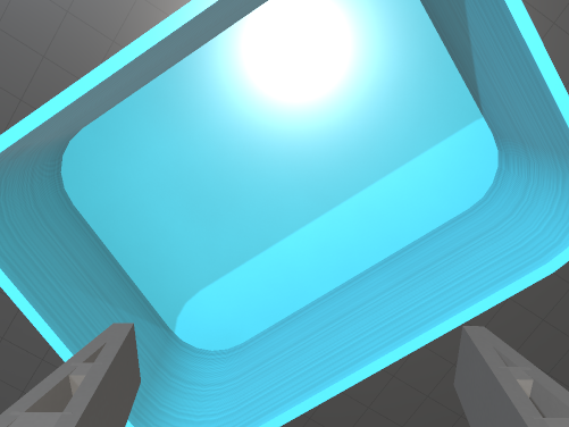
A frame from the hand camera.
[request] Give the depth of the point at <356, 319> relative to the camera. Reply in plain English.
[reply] The z-distance from the camera to the point at <356, 319> is 233 mm.
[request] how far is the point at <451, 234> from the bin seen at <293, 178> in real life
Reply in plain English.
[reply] A string stretched from the bin seen at <293, 178> to the point at <451, 234> would measure 85 mm.
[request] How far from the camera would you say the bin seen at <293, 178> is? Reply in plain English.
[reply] The camera depth at the bin seen at <293, 178> is 255 mm.
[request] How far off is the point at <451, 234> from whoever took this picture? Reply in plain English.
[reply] From where the picture was taken, the point at <451, 234> is about 249 mm away.
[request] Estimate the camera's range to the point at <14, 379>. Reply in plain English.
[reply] The z-distance from the camera to the point at <14, 379> is 289 mm.
